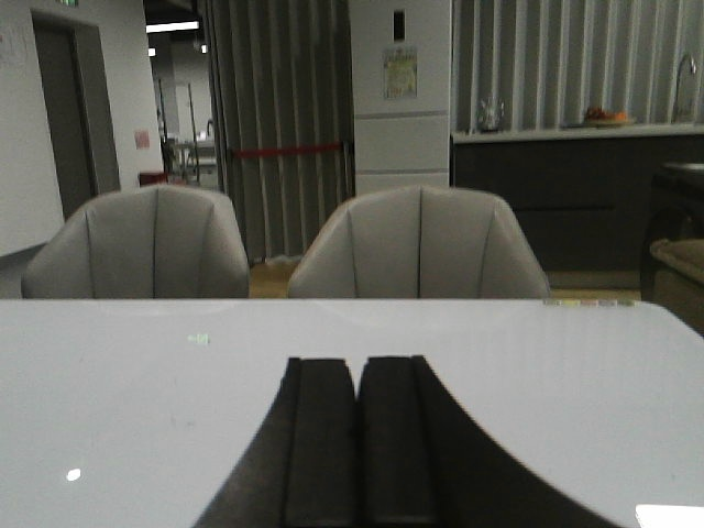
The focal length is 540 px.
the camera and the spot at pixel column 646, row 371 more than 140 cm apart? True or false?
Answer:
false
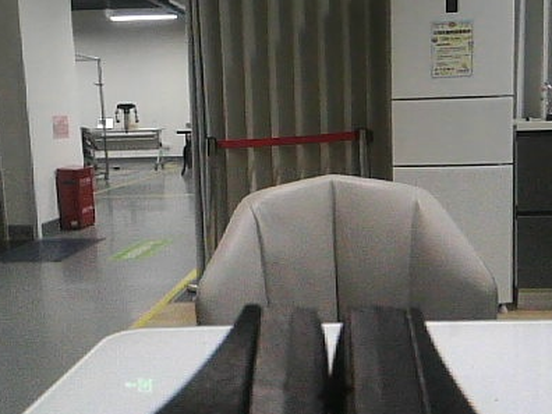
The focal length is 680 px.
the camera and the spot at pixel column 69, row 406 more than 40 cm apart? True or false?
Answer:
true
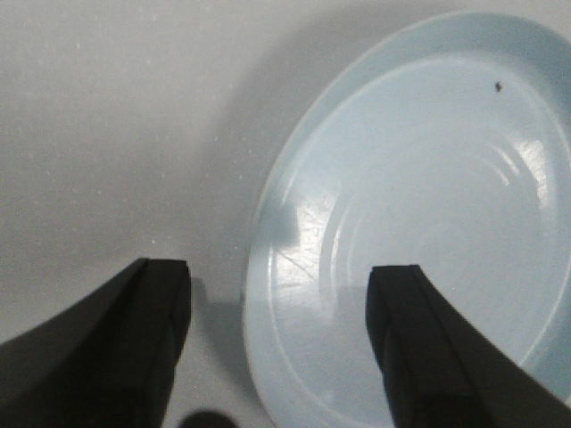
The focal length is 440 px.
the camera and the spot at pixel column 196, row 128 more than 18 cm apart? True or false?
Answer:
false
